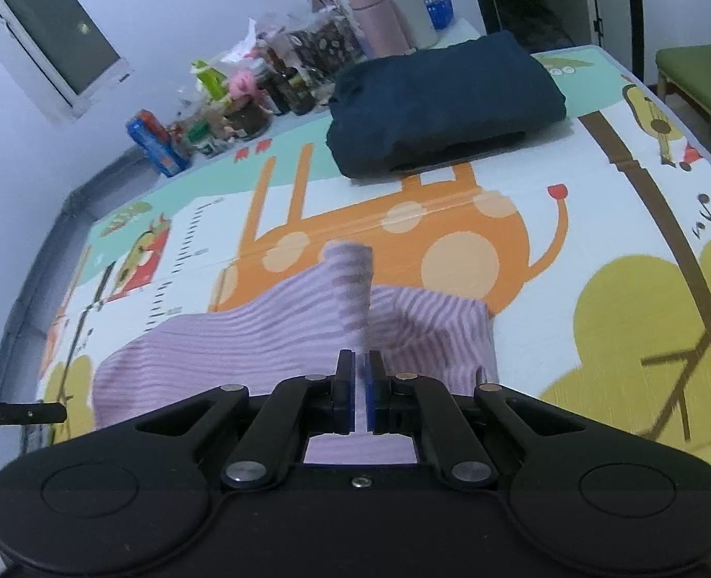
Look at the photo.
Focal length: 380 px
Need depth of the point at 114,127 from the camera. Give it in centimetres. ~136.6 cm
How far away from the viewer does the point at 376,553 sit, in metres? ~0.041 m
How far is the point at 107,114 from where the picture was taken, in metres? ~1.313 m
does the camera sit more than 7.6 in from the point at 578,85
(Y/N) Y
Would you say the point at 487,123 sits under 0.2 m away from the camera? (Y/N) N
